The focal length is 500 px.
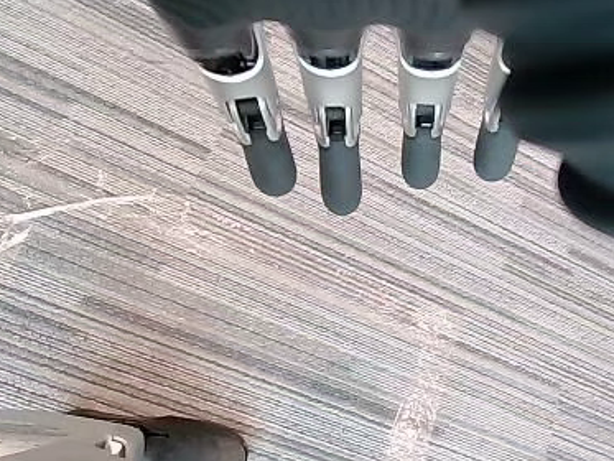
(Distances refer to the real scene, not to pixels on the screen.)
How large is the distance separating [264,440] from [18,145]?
1.314 feet

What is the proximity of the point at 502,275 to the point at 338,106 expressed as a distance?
549 millimetres

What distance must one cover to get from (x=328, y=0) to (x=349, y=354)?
535mm

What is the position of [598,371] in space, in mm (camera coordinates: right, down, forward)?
(403, 195, 624)

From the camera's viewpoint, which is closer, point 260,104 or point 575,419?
point 260,104

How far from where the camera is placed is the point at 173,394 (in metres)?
0.539

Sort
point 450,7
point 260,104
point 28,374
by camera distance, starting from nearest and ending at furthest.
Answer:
point 450,7
point 260,104
point 28,374

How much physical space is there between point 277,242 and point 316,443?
0.768 ft

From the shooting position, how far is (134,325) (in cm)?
54.9

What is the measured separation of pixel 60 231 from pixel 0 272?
0.066 metres

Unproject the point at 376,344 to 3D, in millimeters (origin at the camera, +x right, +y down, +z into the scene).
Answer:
(83, 138, 581)

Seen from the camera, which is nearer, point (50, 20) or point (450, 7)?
point (450, 7)

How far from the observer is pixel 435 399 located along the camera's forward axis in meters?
0.577

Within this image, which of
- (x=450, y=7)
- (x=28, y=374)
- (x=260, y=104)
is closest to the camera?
(x=450, y=7)

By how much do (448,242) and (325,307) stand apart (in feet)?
0.605

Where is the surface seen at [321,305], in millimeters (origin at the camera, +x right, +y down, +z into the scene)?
(18, 88, 582)

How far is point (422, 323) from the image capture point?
596 millimetres

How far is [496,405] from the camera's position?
1.926 ft

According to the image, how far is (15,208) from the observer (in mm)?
560

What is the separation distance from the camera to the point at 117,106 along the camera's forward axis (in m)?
0.597

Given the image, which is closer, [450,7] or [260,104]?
[450,7]

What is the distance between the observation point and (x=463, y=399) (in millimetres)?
582

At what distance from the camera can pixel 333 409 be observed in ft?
1.833
